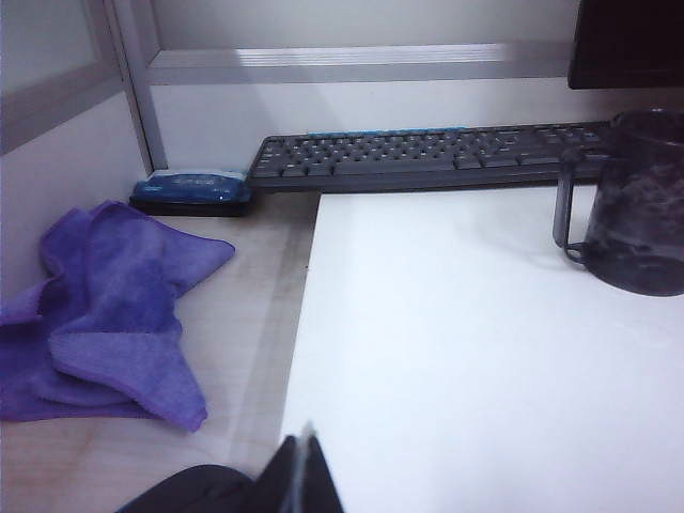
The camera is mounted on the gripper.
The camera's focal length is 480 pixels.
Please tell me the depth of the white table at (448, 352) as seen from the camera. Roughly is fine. Approx. 27 centimeters
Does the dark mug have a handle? Yes, it does.
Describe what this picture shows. A desk with a white surface holds a black keyboard, a dark mug, a crumpled purple cloth and a small blue and black item, with light panels behind them.
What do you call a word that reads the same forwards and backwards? A palindrome
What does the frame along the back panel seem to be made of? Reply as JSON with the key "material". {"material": "metal"}
